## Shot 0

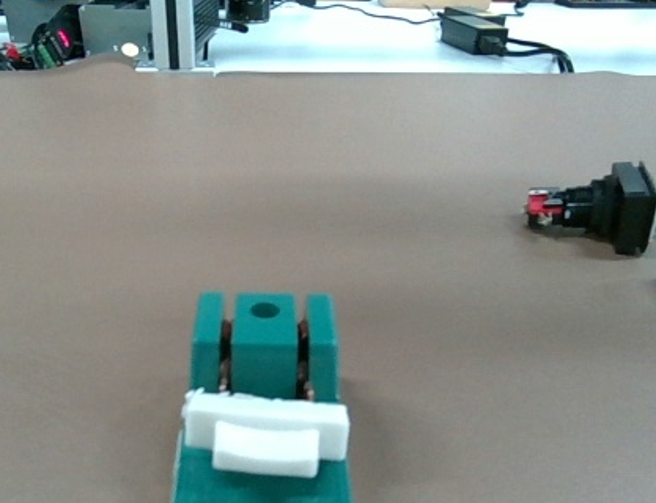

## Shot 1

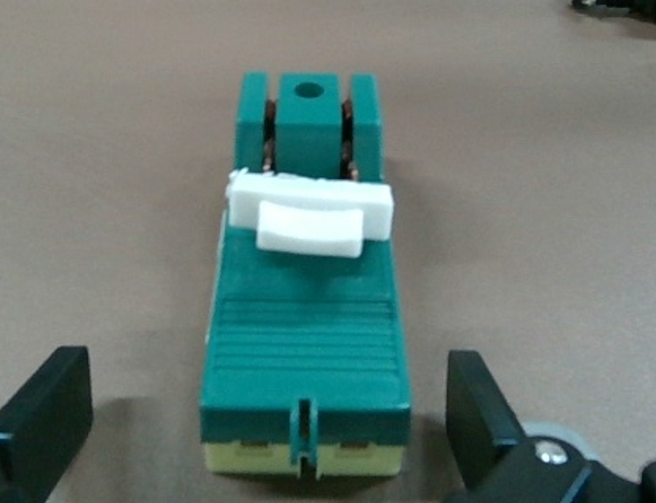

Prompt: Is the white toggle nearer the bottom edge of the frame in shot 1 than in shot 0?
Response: No

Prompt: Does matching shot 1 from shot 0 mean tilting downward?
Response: Yes

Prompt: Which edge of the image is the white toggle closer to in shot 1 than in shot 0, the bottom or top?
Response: Top

